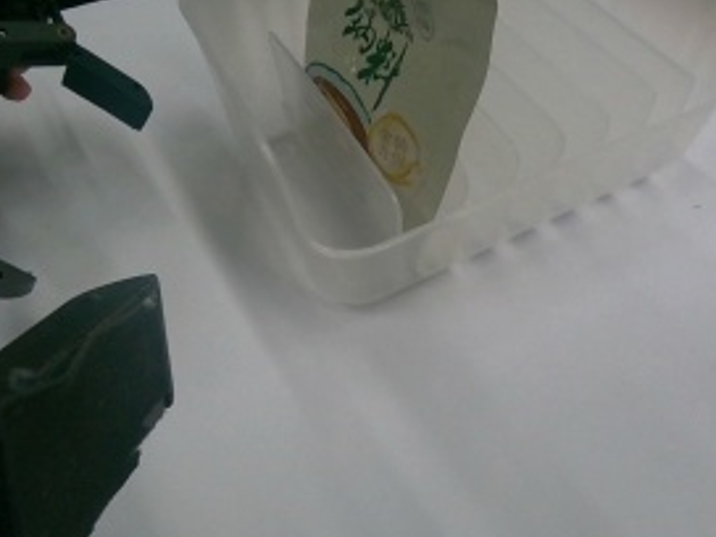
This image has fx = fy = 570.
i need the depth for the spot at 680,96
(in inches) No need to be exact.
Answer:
Roughly 10 inches.
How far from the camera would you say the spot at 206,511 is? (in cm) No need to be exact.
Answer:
I'd estimate 21 centimeters.
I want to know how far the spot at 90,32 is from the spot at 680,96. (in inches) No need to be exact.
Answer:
Around 14 inches, point to point.
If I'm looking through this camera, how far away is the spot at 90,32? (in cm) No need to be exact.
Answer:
It's about 39 centimeters away.
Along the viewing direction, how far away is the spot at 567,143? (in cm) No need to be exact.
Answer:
It's about 23 centimeters away.
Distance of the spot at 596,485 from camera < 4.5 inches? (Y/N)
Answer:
N
